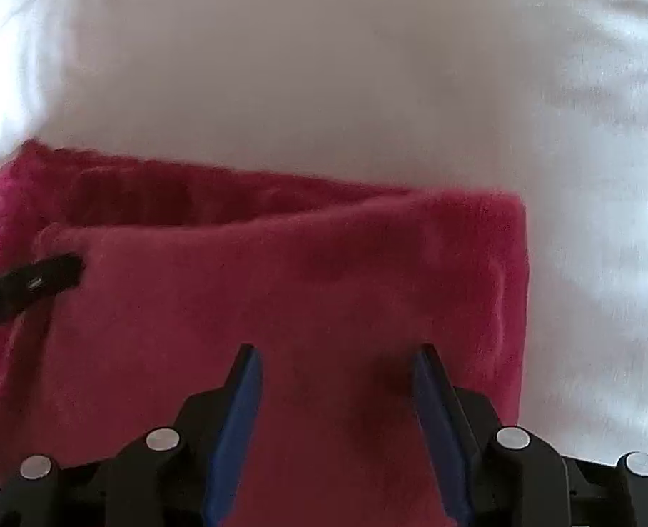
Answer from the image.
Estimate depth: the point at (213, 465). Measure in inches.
about 3.1 in
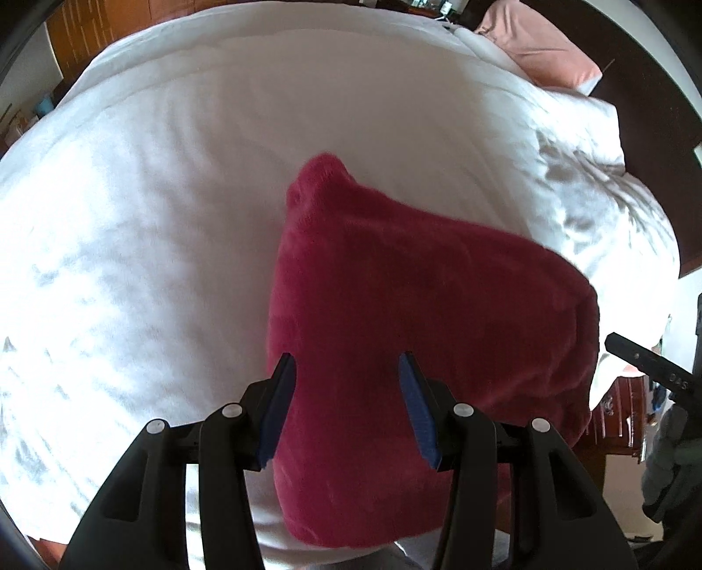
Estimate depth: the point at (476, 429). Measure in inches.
about 2.7 in
